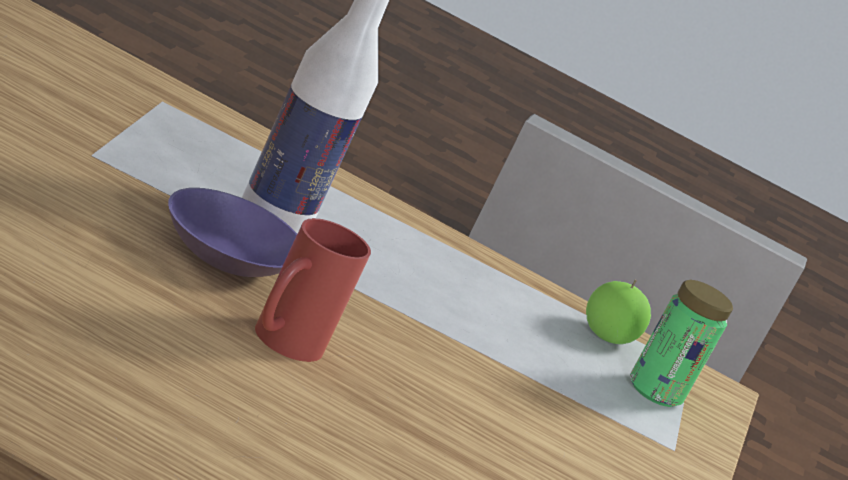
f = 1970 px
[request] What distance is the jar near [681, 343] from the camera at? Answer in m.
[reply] approximately 1.97 m
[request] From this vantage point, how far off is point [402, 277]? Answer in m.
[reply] approximately 2.01 m
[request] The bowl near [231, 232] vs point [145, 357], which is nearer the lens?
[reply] point [145, 357]
